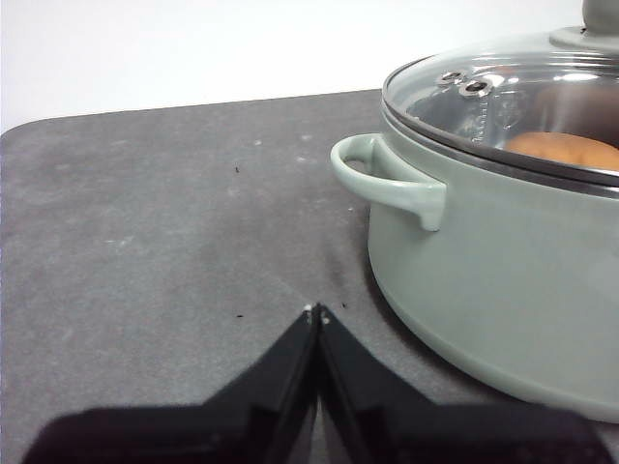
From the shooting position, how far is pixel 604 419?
204mm

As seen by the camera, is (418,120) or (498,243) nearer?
(498,243)

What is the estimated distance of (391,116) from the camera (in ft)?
0.778

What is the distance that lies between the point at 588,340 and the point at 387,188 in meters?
0.106

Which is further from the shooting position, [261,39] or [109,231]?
[261,39]

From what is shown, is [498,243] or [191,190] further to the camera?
[191,190]

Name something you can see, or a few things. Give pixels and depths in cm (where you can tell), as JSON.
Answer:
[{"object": "lid", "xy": [503, 97]}, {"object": "orange-brown potato", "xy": [566, 149], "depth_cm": 26.8}, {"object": "pot", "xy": [503, 262], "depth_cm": 19.1}]

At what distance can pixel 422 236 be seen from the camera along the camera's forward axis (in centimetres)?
22.1

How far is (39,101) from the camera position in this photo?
0.694 meters

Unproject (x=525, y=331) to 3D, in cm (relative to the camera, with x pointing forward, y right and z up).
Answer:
(19.9, 9.4, -4.4)

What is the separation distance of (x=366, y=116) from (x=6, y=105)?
56.1 cm

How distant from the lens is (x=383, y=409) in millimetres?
58

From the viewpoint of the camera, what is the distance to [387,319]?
0.300m

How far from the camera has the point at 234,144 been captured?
58.0 cm

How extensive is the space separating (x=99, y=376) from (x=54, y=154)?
41.8 cm

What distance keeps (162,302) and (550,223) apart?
261 mm

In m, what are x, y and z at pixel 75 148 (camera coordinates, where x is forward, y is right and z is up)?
(0.591, -0.323, 0.113)

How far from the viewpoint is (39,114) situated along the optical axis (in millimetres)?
704
